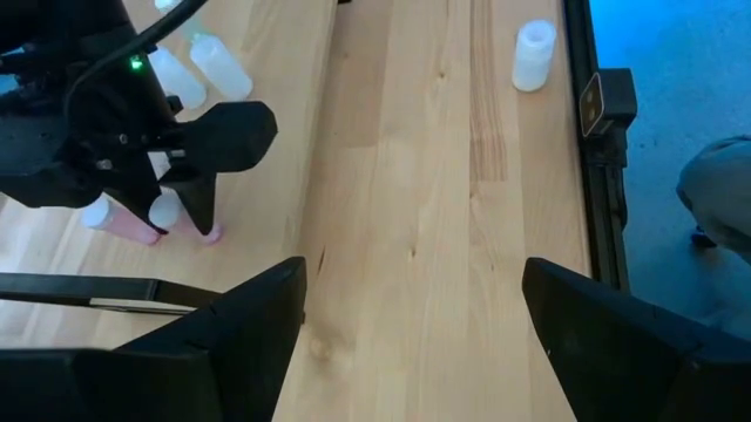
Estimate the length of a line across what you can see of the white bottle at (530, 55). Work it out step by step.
True span ~ 3.2 cm
Edge pixels: (516, 53), (552, 58)
Apparent span = sqrt((552 - 516)**2 + (58 - 53)**2) = 36 px
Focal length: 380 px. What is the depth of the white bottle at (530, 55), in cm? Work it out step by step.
Distance = focal length * true span / apparent span = 380 * 3.2 / 36 = 33.8 cm
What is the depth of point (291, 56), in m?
0.409
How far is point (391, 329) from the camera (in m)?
0.326
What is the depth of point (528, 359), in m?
0.296
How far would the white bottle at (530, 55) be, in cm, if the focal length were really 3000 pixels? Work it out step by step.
Distance = focal length * true span / apparent span = 3000 * 3.2 / 36 = 266.7 cm
